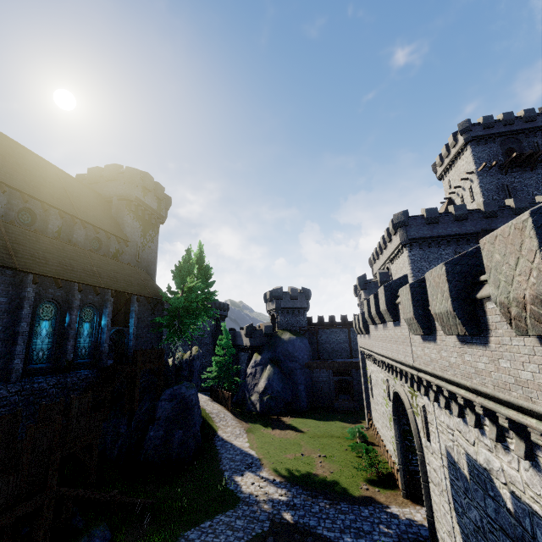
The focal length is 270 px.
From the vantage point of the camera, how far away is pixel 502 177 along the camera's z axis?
121ft

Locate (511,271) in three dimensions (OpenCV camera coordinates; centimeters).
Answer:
(388, 1, 438)

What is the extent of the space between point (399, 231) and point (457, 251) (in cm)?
652

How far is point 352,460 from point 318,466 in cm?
294

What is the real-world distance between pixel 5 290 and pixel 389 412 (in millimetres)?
25137

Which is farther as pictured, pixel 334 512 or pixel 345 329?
pixel 345 329

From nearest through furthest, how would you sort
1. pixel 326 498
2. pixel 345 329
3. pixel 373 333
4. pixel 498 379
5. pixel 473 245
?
pixel 498 379
pixel 326 498
pixel 373 333
pixel 473 245
pixel 345 329

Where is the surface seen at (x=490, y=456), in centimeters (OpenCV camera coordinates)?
(585, 493, 721)

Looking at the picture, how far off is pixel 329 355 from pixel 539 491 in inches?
1603

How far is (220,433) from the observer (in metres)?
28.0

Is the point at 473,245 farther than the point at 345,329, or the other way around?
the point at 345,329

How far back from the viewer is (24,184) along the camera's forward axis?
1892 centimetres

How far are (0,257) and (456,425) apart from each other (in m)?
22.1

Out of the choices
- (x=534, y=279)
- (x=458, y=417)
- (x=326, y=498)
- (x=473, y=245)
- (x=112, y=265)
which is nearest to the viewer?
(x=534, y=279)

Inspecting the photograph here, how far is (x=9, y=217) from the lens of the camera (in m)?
17.8

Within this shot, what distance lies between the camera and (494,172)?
122 feet

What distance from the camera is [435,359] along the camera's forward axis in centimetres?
910

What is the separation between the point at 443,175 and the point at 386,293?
45273 millimetres

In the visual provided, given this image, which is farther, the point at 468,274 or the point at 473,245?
the point at 473,245

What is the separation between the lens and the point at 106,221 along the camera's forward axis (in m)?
26.4

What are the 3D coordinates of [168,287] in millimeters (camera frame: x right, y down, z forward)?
(-10385, 1681, 27578)

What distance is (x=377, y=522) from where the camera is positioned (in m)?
14.4

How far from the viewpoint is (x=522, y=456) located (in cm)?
567
